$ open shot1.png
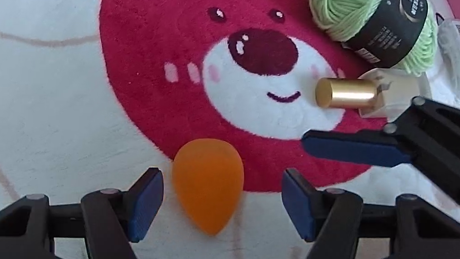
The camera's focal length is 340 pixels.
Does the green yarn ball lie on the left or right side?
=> right
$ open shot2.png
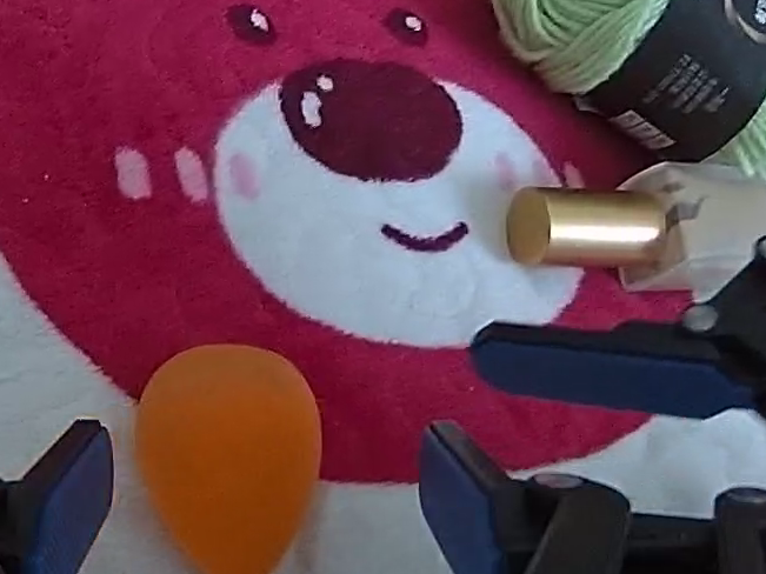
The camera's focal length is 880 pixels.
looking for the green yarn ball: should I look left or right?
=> right
